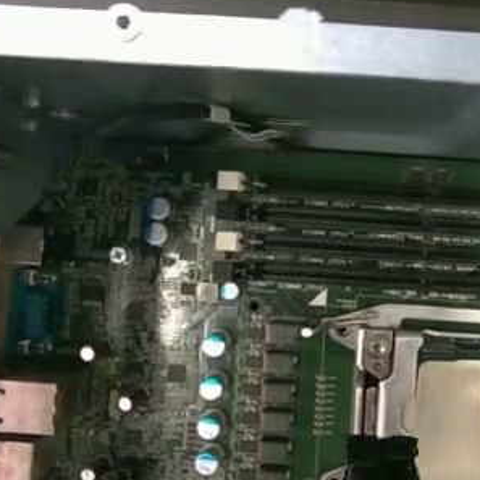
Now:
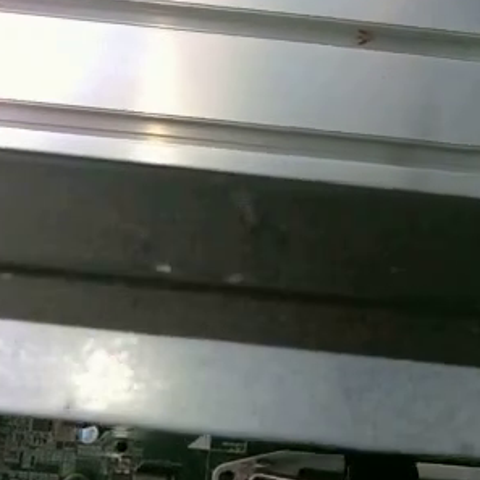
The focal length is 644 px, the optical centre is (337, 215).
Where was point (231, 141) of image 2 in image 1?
hidden
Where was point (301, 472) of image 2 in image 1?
[402, 323]
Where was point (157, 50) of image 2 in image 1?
out of view
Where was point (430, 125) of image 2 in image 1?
out of view
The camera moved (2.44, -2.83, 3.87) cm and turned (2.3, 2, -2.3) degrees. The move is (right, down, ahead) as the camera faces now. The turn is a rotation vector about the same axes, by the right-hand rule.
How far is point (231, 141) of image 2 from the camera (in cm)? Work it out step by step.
Match in image 1: hidden, so can't triangulate
Depth by eye ≈ 22.3 cm
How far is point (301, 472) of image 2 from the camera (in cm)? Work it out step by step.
Match in image 1: (402, 323)
Lens distortion: small
Corrected for the turn = (402, 323) rotated by (-2.3, -2, 2.3) degrees = (375, 352)
Shift in y = 352 − 472 = -120 px
Pixels from centre = 352 − 215 = 137 px
Depth = (focal length × move down − pixels from centre × move ahead) / shift = (644 × (-2.83) − 137 × 3.87) / (-120) = (-1822.52 − 530.19) / (-120) = -2352.71 / (-120) = 19.6 cm
